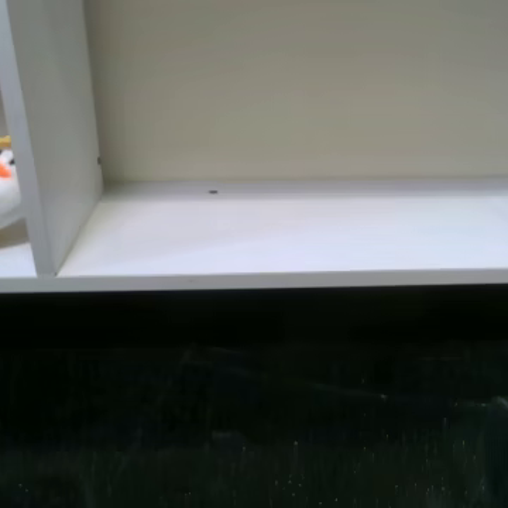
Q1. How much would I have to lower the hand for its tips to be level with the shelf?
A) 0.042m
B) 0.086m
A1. B

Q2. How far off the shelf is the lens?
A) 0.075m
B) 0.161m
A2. B

